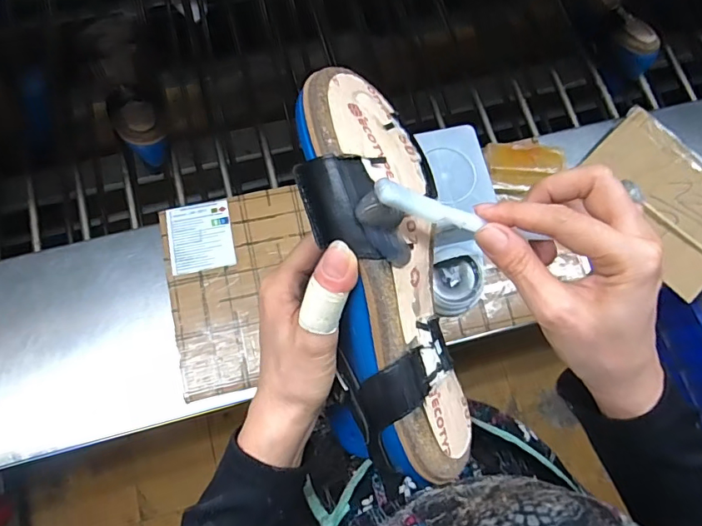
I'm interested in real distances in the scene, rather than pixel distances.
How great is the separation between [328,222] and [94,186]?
33.76 inches

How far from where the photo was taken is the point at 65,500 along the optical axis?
1237 mm

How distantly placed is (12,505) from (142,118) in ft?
3.67

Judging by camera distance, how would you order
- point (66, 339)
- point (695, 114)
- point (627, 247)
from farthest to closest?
point (695, 114), point (66, 339), point (627, 247)

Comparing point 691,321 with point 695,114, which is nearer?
point 695,114

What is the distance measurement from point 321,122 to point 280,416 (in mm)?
160

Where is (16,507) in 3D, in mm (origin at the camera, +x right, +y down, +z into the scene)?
(-829, 605, 1190)

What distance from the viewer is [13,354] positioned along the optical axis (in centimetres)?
55.8

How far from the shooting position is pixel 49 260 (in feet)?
1.93

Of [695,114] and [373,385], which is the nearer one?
[373,385]

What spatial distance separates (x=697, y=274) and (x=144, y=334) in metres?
0.68

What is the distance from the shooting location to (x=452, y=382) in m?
0.27

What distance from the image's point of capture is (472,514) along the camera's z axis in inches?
8.04

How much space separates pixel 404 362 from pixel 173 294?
40.4 cm

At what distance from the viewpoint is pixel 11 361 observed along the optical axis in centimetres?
55.5

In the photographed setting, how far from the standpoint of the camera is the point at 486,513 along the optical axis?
7.94 inches

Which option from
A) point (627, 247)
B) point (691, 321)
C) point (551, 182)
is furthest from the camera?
point (691, 321)

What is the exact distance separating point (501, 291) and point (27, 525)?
133.3 cm

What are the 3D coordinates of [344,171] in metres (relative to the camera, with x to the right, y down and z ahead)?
(-0.003, -0.044, 0.227)

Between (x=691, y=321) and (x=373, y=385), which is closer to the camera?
(x=373, y=385)

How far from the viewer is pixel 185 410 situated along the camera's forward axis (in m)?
0.54

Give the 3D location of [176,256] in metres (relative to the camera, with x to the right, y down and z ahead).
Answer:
(-0.211, -0.008, 0.581)

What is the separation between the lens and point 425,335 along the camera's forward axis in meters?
0.26
